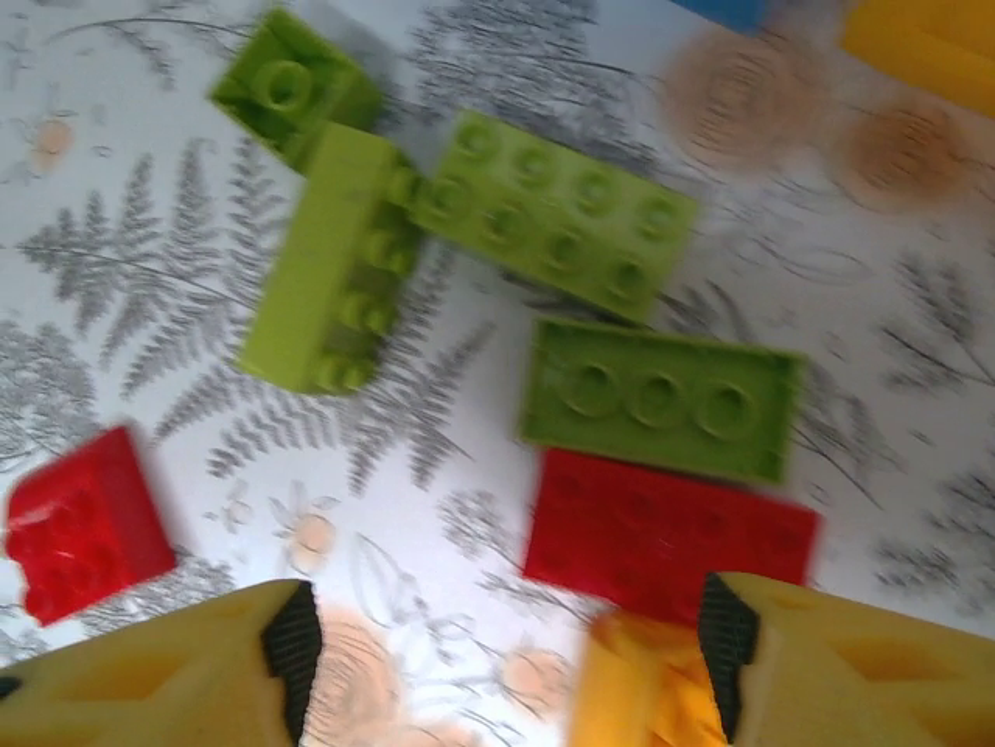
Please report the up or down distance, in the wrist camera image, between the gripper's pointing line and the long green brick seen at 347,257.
up by 36 millimetres
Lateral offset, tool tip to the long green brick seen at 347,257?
left by 37 millimetres
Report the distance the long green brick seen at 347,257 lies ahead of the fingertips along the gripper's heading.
70 millimetres
